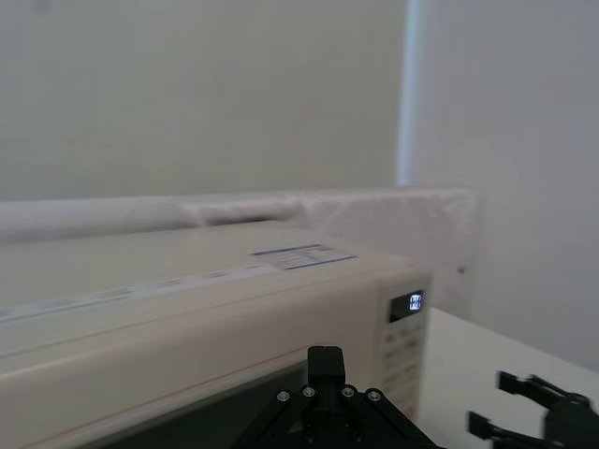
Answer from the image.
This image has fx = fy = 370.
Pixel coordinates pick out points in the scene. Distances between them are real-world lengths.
need distance the spot at (293, 58) to the spot at (137, 100) around 334 millimeters
What distance is the spot at (380, 97) from the camera at? around 947 millimeters
Which of the spot at (293, 58) and the spot at (137, 100) is at the greater distance from the camera? the spot at (293, 58)
How much distance separates the camera from the spot at (474, 425)? around 323 millimeters
